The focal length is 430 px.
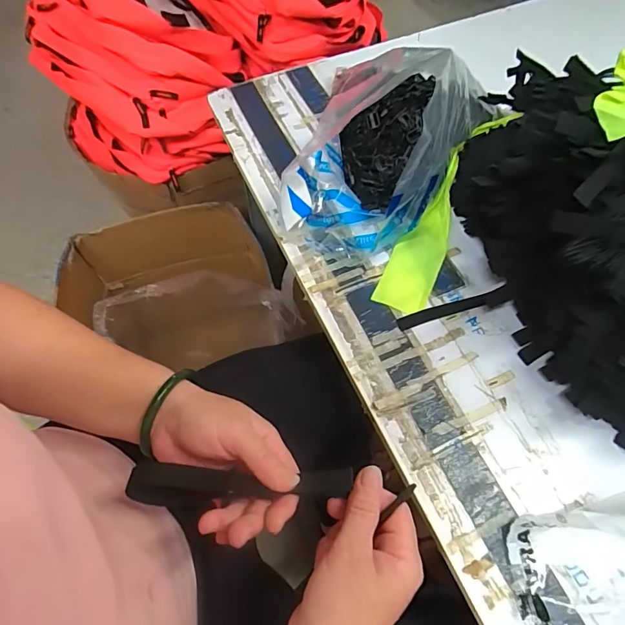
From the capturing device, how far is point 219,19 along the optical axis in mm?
947

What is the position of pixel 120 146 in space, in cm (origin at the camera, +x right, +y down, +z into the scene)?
(-40.6, -35.0, 91.4)

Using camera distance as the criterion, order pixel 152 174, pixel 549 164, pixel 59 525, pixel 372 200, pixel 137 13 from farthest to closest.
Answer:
pixel 152 174
pixel 137 13
pixel 372 200
pixel 549 164
pixel 59 525

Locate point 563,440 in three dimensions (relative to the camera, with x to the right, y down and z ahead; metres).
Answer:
(0.241, 0.122, 0.414)

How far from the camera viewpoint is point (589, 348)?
0.376 m

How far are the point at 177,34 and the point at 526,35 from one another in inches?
26.13

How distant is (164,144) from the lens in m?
0.871

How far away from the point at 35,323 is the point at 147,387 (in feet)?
0.323

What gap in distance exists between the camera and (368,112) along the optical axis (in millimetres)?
580

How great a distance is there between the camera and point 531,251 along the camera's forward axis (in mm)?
430

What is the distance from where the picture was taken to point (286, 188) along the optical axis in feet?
1.562

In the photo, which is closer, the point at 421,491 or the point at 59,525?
the point at 59,525

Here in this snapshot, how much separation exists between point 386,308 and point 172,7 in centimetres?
90.6

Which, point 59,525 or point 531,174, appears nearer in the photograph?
point 59,525

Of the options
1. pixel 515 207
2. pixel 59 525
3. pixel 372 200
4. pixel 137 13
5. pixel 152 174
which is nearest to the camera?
pixel 59 525

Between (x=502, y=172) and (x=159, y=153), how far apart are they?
0.732 metres

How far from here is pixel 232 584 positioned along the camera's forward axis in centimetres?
40.0

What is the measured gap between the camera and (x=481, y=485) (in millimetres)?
391

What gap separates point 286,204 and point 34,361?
0.288 metres

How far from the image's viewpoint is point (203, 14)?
37.95 inches

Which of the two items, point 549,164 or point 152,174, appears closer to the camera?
point 549,164

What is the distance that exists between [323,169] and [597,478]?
43.4 centimetres

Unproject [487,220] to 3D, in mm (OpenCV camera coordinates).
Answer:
(182, -96, 450)
